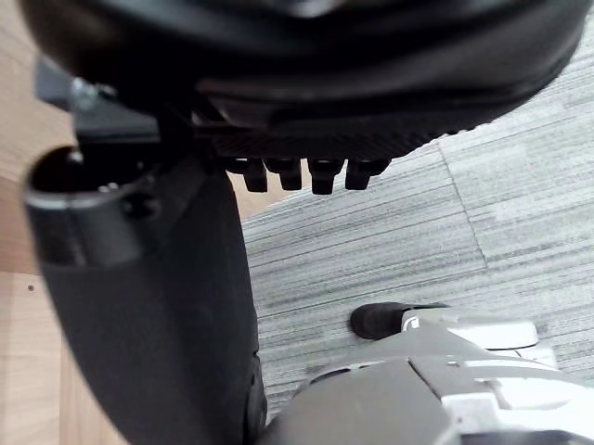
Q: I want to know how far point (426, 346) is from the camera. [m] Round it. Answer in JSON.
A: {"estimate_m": 0.11}
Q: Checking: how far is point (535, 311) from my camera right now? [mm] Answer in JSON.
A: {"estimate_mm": 518}
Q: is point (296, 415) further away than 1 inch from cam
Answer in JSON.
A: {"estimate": true}
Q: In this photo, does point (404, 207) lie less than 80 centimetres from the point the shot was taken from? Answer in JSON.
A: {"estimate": true}
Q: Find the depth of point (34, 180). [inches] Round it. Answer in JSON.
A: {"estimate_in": 2}
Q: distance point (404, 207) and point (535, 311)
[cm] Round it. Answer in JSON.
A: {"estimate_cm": 31}
